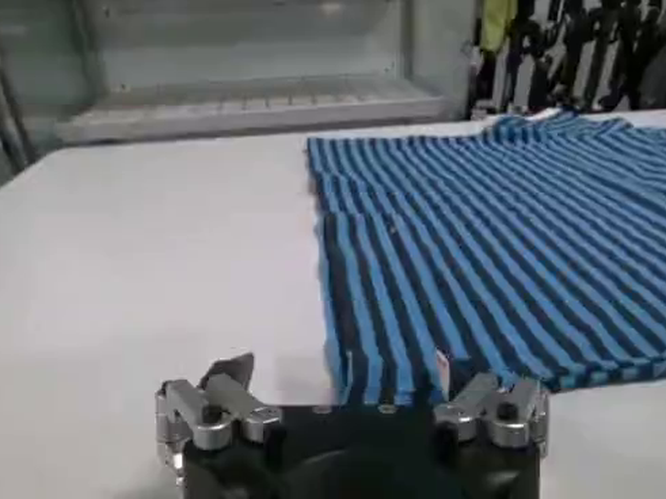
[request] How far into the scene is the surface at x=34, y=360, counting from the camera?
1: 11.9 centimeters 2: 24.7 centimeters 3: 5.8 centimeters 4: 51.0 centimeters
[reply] 2
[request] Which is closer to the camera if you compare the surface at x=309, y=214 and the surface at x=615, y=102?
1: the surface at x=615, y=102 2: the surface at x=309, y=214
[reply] 2
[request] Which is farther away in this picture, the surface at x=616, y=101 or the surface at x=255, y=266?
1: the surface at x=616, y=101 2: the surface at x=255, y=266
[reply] 1
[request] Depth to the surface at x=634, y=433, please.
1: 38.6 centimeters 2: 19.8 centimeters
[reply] 2
